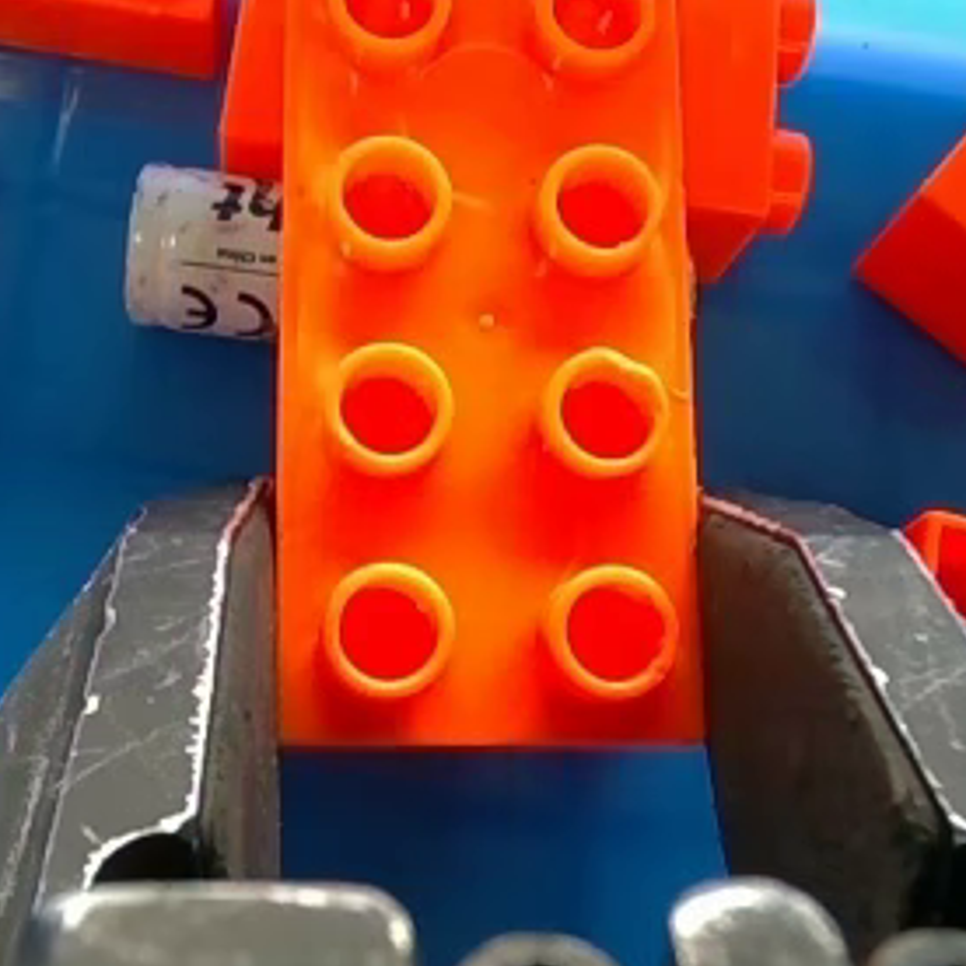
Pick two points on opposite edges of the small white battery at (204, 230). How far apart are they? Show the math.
Physical span ≈ 1.4 cm
Edges: (196, 331), (210, 174)
Apparent span = √((210 − 196)² + (331 − 174)²) = 158 px
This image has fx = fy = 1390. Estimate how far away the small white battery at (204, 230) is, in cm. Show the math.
Distance from the camera = focal length × physical span / apparent span = 1390 × 1.4 / 158 = 12.3 cm
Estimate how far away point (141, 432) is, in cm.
12.1
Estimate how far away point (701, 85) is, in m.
0.120
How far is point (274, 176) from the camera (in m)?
0.117
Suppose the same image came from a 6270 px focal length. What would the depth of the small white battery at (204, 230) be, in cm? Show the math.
Distance from the camera = focal length × physical span / apparent span = 6270 × 1.4 / 158 = 55.6 cm
